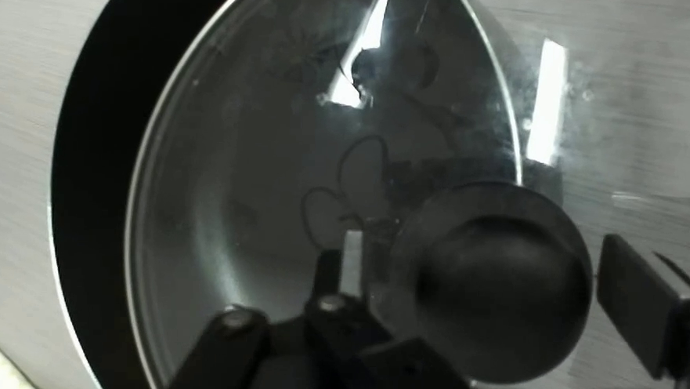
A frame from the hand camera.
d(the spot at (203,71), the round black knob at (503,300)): 13 centimetres
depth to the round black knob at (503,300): 15 centimetres
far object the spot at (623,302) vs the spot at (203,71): the spot at (203,71)
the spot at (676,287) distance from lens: 13 centimetres
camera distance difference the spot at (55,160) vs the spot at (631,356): 6 centimetres
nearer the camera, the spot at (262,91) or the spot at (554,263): the spot at (554,263)
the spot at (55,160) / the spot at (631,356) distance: 30 centimetres
